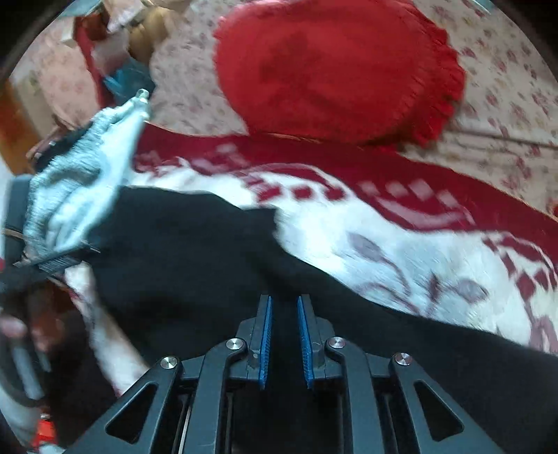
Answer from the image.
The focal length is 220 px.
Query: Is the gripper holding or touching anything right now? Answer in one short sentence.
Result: The gripper's fingers are open with nothing between them, and it's unclear whether they touch the dark fabric.
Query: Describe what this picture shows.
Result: A black two-fingered gripper reaches toward dark fabric spread over a sofa with a red and white patterned cover, with a ruffled red cushion behind and a light blue cloth and part of another device at the left.
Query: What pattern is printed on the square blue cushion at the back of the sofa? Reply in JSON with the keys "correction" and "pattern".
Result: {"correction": "The cushion at the back is red and rounded with a ruffled edge, not square and blue.", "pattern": "none visible, it looks plain red"}
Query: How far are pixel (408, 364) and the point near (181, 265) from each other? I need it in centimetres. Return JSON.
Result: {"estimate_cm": 15.2}
